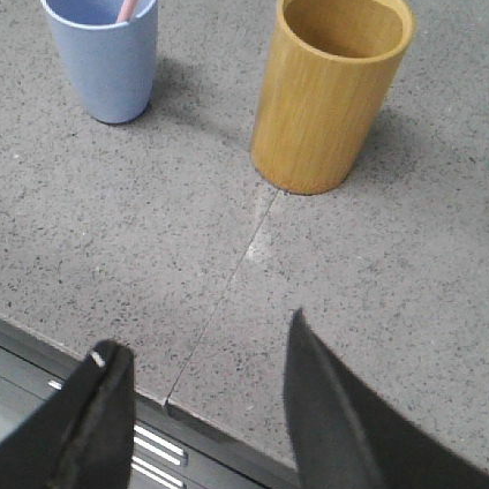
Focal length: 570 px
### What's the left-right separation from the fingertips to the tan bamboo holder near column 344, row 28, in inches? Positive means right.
3.7

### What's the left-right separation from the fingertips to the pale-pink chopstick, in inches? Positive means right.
-1.9

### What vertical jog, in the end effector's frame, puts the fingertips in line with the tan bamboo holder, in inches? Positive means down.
-2.3

